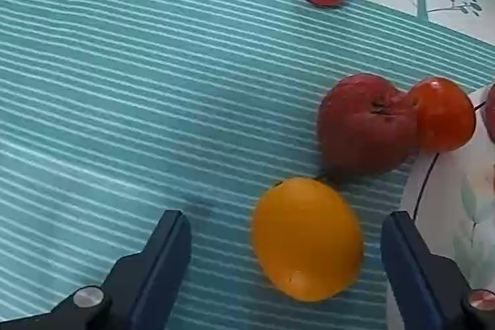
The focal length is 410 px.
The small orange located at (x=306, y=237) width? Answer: 3.0 centimetres
